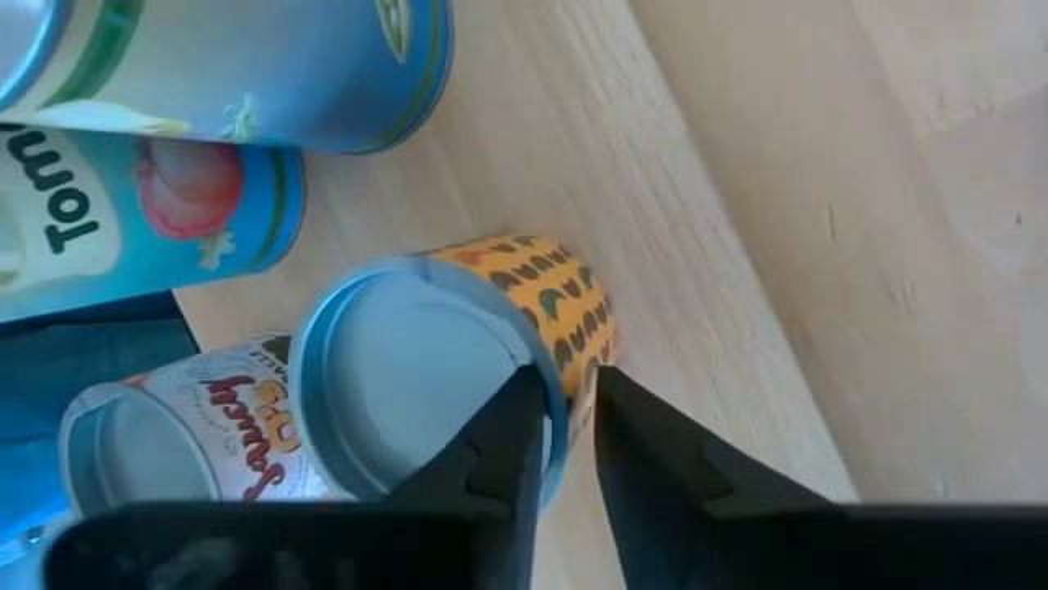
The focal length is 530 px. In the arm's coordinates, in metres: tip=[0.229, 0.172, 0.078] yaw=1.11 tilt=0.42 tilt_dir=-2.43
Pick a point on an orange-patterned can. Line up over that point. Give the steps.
Orange-patterned can: pixel (475, 354)
Going straight down, the gripper lands at: (576, 385)
Offset right in the picture ≈ -0.023 m
Offset up in the picture ≈ 0.004 m
Picture right, in the arm's axes = (cos(yaw), sin(yaw)) = (cos(1.11), sin(1.11)) = (0.445, 0.896)
Picture up, in the arm's axes = (-sin(yaw), cos(yaw)) = (-0.896, 0.445)
Move = offset right × picture right + offset up × picture up = -0.023 × (0.445, 0.896) + 0.004 × (-0.896, 0.445) = (-0.014, -0.019) m
New position = tip + move = (0.229, 0.172) + (-0.014, -0.019) = (0.215, 0.153) m
Distance to move = √((-0.014)² + (-0.019)²) = 0.024 m
Lined up before moving (within 0.02 m)? 0.024 ≥ 0.02, so no
